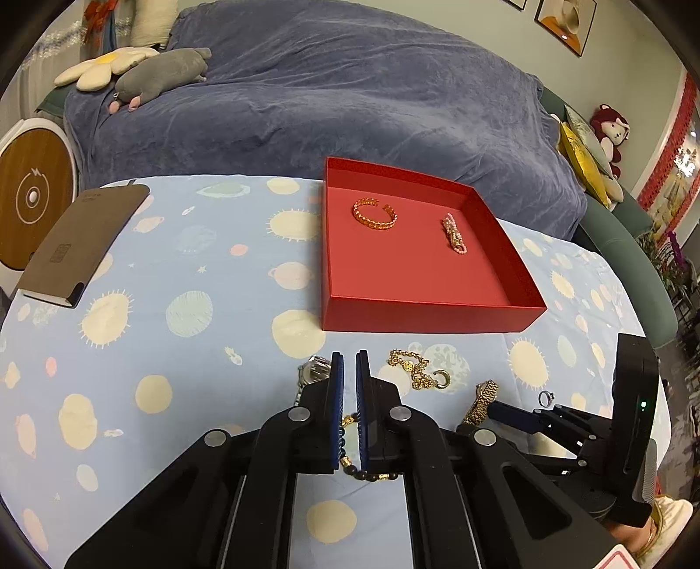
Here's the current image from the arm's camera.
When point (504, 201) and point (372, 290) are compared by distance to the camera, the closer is point (372, 290).
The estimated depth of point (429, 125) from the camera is 75 centimeters.
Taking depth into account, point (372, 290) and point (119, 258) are 29 centimeters apart.
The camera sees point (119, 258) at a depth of 22 centimeters.
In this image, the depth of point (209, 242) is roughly 26 centimeters.
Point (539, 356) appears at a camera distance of 27 centimeters.
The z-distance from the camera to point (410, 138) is 72 centimeters.
